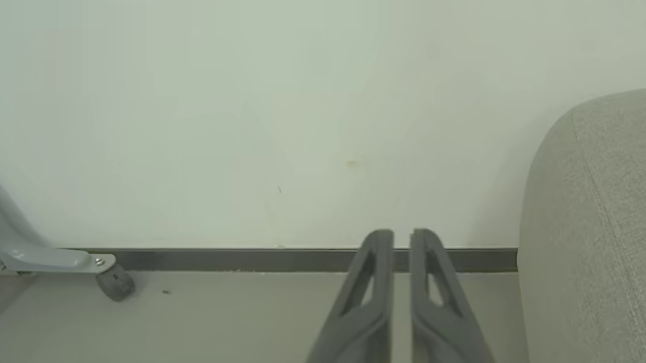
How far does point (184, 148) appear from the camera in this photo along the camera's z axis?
791 mm

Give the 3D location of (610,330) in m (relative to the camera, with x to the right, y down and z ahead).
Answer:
(0.181, 0.094, 0.273)

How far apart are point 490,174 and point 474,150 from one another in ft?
0.153

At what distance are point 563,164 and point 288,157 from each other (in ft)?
1.373

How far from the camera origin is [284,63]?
2.190ft

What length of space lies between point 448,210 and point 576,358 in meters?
0.424

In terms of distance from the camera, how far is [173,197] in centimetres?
85.4

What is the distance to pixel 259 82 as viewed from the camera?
2.273 ft

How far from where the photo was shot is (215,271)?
0.924 meters

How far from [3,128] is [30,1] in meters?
0.239

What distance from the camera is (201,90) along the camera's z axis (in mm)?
725

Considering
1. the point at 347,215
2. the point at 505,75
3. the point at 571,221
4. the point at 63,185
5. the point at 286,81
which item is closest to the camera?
the point at 571,221

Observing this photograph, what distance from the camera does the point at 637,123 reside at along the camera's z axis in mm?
403

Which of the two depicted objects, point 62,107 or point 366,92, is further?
point 62,107

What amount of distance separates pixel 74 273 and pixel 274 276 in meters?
0.340

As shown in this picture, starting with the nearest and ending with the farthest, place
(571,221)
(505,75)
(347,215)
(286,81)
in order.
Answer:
(571,221) < (505,75) < (286,81) < (347,215)

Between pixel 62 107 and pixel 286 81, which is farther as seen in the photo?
pixel 62 107

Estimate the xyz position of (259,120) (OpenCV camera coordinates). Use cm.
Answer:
(-8.6, -8.5, 72.5)

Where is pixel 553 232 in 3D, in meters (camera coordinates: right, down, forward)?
(0.207, 0.044, 0.406)

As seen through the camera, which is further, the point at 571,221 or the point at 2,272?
the point at 2,272

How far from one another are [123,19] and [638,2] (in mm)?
628

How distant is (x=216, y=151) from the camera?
30.65 inches

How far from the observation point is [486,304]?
27.41 inches
